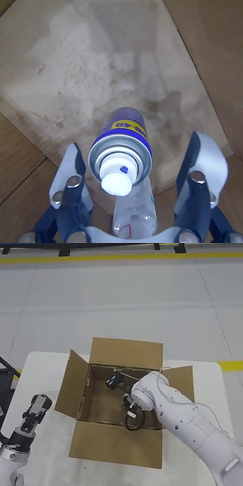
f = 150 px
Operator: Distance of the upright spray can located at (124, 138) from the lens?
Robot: Estimated at 0.108 m.
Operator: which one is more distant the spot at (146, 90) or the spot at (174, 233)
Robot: Farther: the spot at (146, 90)
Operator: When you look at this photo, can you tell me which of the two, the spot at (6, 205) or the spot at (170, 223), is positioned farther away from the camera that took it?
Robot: It would be the spot at (170, 223).
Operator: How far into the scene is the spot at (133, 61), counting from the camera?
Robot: Its depth is about 0.166 m.
